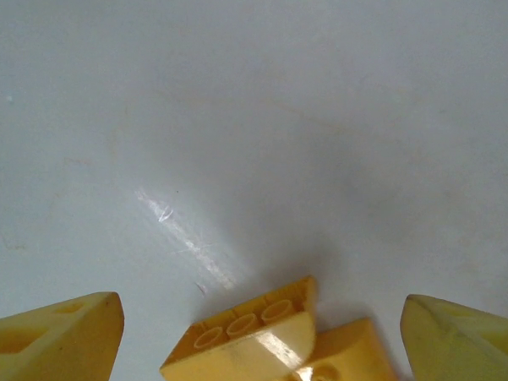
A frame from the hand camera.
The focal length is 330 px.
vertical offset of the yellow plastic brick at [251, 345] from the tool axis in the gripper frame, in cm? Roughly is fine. 3 cm down.
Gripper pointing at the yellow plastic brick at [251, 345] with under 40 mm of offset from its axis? Yes.
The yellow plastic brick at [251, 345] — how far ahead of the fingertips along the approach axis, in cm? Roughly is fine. 1 cm.
